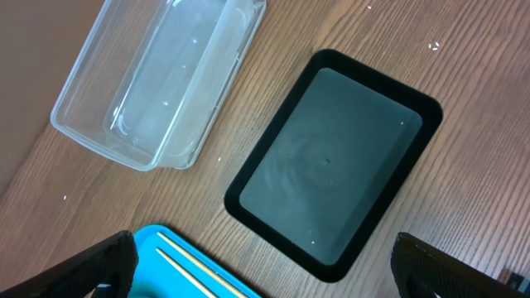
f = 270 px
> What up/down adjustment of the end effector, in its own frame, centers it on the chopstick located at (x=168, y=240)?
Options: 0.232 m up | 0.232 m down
0.232 m down
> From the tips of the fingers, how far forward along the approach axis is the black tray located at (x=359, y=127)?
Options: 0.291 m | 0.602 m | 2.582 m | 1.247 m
0.291 m
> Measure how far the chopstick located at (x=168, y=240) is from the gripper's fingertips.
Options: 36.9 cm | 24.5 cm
36.9 cm
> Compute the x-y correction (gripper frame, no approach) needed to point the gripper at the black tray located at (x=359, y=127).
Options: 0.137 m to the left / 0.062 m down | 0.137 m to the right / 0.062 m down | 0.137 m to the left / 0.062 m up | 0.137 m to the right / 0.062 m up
0.137 m to the right / 0.062 m down
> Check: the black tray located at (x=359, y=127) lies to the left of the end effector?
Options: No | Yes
No
